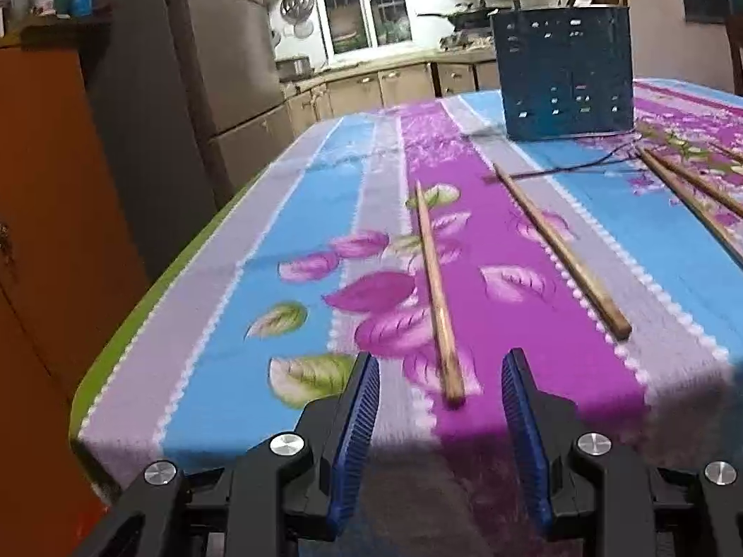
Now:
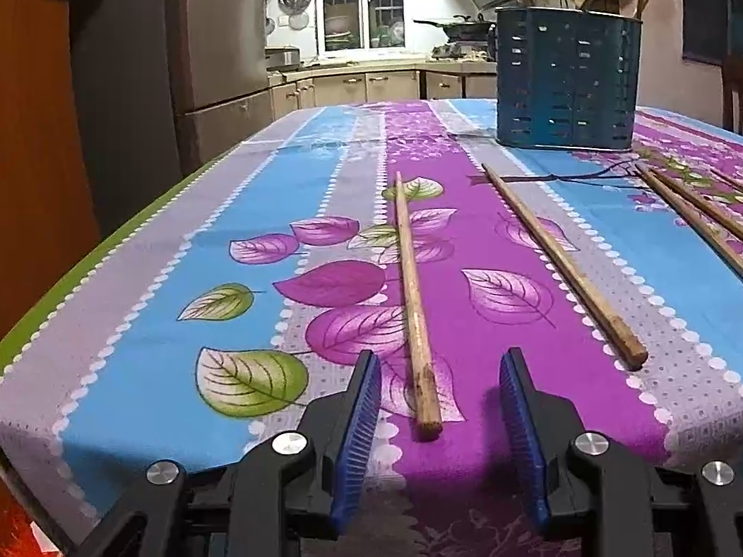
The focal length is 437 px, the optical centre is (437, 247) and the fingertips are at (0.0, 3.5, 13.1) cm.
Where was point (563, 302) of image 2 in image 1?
[564, 288]
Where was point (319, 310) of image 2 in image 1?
[363, 316]
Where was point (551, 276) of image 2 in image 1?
[554, 266]
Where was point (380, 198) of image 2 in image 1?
[404, 209]
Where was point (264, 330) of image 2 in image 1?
[320, 337]
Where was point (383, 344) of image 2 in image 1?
[417, 338]
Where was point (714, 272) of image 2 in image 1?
[702, 245]
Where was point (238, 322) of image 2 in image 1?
[297, 333]
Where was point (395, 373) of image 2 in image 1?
[428, 359]
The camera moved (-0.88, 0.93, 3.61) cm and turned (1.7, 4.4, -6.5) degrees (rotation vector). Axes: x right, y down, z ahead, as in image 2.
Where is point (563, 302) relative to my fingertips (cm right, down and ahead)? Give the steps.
Match in image 1: (564, 288)
Lens distortion: small
Corrected for the turn = (564, 288) rotated by (-1.7, -4.4, 6.5) degrees = (523, 312)
Shift in x = 523 - 563 = -40 px
Pixels from centre = 523 - 437 = 86 px
Depth = (focal length * move right - pixels from centre * move ahead) / shift = (437 * (-0.88) - 86 * 3.61) / (-40) = (-384.56 - 310.46) / (-40) = -695.02 / (-40) = 17.4 cm
Right of the camera ≈ 5.2 cm
Down from the camera ≈ 2.3 cm
From the fingertips = (right, down, depth) - fingertips = (5.2, 2.3, 17.4) - (0.0, 3.5, 13.1) = (5.2, -1.2, 4.3) cm
Would the fingertips close on that exact spot? no
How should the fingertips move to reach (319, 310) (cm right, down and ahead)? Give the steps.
Match in image 1: (363, 316)
Lens distortion: too large to triangulate
Depth by eye ≈ 17.1 cm
Right of the camera ≈ -4.8 cm
Down from the camera ≈ 2.5 cm
From the fingertips = (right, down, depth) - fingertips = (-4.8, 2.5, 17.1) - (0.0, 3.5, 13.1) = (-4.8, -1.0, 4.0) cm
Would the fingertips close on that exact spot? no
